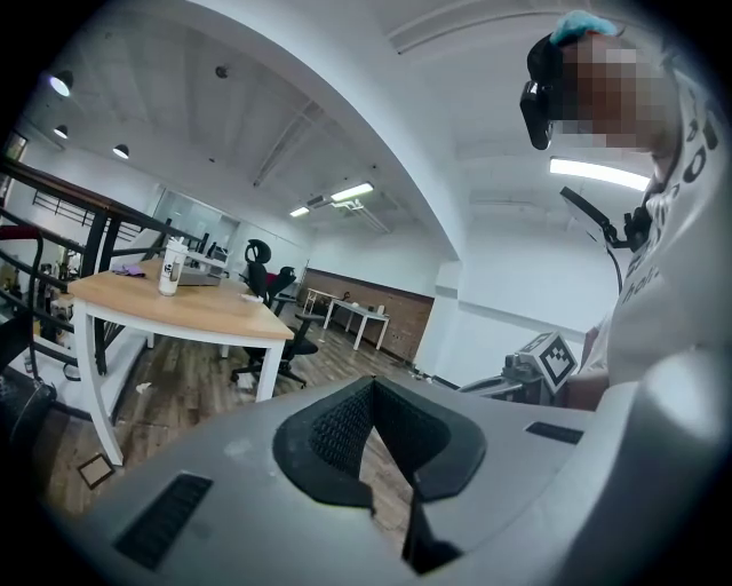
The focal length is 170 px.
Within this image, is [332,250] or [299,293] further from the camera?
[299,293]

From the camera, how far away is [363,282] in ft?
14.709

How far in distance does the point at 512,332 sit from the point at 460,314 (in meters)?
0.921

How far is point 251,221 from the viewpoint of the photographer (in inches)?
196.01

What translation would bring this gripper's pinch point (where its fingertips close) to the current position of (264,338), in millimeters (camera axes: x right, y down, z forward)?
(-405, 119, 472)

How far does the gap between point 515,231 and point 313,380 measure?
3.729 meters

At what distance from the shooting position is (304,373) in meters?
1.732

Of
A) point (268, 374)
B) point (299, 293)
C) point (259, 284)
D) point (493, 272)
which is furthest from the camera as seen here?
point (299, 293)

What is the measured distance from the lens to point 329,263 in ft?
17.863

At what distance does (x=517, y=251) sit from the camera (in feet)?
7.606

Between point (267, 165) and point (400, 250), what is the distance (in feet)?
13.653

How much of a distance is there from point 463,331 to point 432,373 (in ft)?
2.951

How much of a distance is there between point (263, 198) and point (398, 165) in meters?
5.849

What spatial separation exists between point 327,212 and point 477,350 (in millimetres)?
5139

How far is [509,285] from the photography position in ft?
7.621

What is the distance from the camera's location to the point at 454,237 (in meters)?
2.361

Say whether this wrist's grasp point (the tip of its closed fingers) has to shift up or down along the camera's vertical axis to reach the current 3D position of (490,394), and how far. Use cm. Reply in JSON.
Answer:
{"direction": "down", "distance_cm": 8.4}

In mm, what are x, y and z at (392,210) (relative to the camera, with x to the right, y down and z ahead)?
(527, -1949, 3855)

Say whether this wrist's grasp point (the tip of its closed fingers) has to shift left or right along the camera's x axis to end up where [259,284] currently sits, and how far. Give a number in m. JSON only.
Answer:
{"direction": "left", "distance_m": 0.746}

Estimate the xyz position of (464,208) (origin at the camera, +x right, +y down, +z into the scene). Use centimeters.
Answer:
(158.5, -140.6, 254.4)

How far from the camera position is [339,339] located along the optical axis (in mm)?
3538

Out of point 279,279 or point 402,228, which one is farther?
point 402,228

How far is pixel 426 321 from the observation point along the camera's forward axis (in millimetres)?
3260

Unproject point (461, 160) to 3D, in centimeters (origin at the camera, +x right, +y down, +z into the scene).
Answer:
(127.2, -184.5, 192.0)

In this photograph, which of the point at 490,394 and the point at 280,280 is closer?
the point at 490,394

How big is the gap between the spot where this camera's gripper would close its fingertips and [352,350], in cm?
319.6

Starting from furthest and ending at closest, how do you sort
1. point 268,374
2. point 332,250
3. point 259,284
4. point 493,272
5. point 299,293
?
1. point 299,293
2. point 332,250
3. point 493,272
4. point 259,284
5. point 268,374
